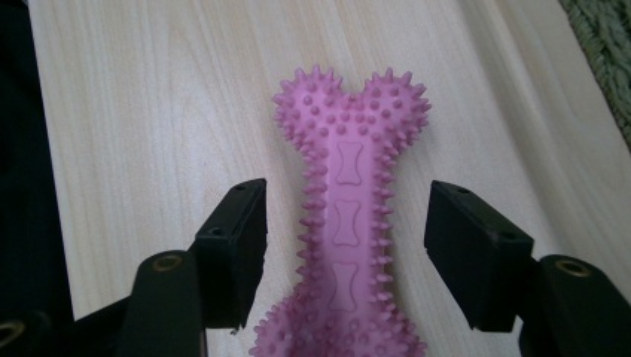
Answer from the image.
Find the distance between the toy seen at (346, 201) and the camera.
11.0 centimetres.
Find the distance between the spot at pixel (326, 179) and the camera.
11.3 centimetres.
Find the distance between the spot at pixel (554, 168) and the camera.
13.4 centimetres.
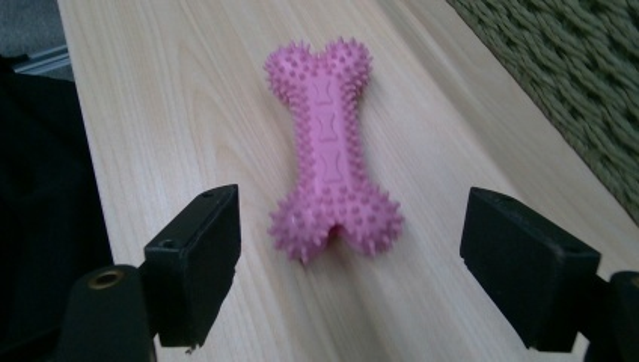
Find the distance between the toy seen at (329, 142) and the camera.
15.2 centimetres.
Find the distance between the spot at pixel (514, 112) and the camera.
18.5 centimetres.
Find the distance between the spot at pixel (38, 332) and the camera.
20.0 centimetres.
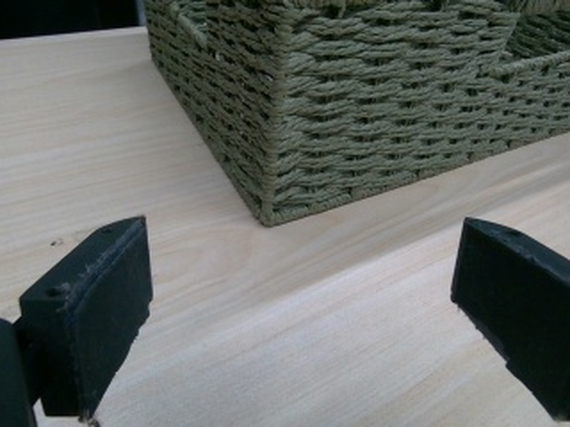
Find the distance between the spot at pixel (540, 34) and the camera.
38.0 centimetres.
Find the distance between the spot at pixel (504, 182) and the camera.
27.9 centimetres.
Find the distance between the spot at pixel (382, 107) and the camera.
21.2 centimetres.
